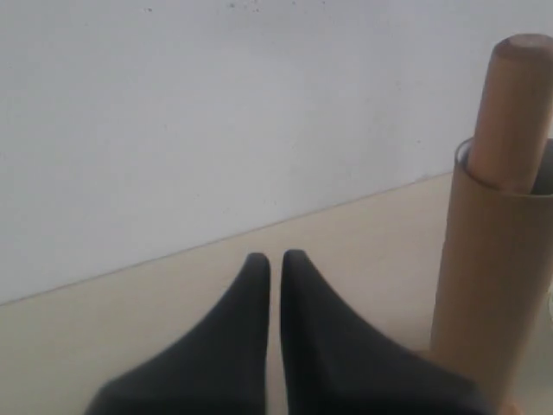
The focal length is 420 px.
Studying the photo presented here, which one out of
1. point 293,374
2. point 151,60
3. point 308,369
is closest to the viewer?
point 308,369

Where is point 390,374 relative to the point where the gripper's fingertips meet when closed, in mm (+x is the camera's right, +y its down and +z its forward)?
(14, -6, -61)

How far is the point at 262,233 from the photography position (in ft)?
1.86

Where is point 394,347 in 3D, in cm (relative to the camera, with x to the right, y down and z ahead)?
(2.0, 2.6, 7.0)

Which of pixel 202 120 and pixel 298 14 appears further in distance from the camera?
pixel 202 120

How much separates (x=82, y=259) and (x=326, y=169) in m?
0.32

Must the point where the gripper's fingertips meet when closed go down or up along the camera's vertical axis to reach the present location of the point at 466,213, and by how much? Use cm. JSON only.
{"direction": "up", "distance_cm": 2.0}

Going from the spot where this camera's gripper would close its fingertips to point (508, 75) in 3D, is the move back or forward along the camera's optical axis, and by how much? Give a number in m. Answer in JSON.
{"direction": "forward", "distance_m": 0.032}

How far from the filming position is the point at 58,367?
445 mm

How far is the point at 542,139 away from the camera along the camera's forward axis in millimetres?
163

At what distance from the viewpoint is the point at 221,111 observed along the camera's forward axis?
1.509 ft

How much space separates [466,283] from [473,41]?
1.251ft

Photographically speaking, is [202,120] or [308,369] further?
[202,120]

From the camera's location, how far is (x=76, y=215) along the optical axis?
0.48 metres

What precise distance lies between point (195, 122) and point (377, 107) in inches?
8.52

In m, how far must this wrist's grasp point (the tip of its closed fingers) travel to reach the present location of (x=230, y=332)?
0.05

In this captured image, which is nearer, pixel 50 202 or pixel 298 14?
pixel 298 14

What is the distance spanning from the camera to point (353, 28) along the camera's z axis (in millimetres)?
446

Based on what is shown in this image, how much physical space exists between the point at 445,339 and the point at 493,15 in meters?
0.40

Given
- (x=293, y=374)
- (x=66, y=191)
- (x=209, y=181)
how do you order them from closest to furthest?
(x=293, y=374), (x=66, y=191), (x=209, y=181)

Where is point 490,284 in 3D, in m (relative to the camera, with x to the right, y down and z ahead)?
(0.101, 0.045, 0.201)

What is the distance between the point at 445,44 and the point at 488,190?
1.210ft

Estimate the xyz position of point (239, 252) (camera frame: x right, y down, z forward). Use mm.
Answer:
(-45, 82, 544)

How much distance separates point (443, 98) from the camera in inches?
20.95

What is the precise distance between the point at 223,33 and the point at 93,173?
0.660ft

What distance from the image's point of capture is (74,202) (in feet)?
1.53
